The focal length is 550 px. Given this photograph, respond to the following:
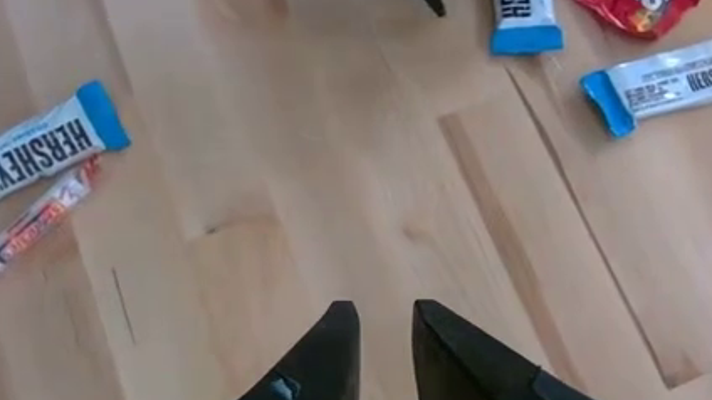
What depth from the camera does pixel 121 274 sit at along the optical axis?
242 millimetres

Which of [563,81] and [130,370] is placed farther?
[563,81]

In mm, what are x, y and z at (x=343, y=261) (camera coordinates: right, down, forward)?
(-6, 28, 248)

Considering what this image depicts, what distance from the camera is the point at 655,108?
261 millimetres

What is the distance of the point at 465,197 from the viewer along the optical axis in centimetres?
25.8

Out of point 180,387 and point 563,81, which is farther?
point 563,81

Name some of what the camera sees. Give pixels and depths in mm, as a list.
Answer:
- pinkish stick [24,239]: 236 mm
- bar [12,157]: 241 mm

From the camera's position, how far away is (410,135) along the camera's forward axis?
0.870ft

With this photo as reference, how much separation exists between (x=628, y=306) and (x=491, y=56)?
0.14 m

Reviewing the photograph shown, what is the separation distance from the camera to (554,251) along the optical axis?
0.25m

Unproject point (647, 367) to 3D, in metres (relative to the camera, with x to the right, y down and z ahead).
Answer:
(0.129, 0.074, 0.239)

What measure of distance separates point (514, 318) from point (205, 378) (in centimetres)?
13.9

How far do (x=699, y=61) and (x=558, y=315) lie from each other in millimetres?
141

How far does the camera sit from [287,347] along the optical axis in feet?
0.78

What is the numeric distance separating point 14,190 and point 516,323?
0.23m

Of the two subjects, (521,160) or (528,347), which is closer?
(528,347)

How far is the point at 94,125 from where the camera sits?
9.88 inches

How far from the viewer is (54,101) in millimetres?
264
